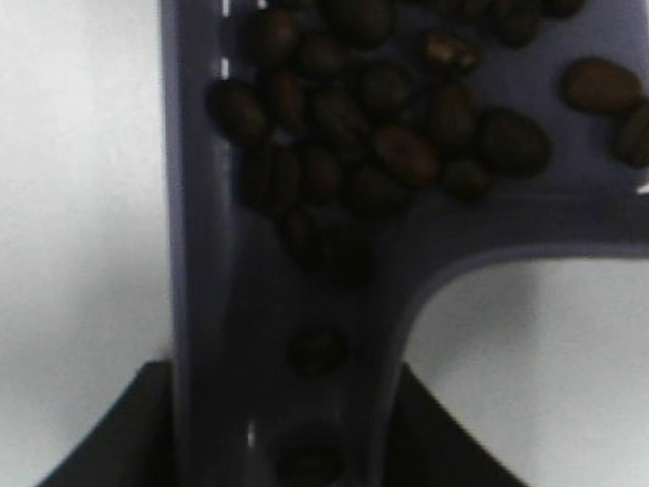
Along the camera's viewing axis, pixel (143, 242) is 4.6 inches out.
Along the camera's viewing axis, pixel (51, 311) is 4.7 inches out.
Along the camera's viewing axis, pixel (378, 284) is 4.7 inches out.
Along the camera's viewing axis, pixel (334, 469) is 4.8 inches out.
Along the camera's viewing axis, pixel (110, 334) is 4.8 inches out.
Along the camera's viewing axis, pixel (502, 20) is 4.4 inches out.
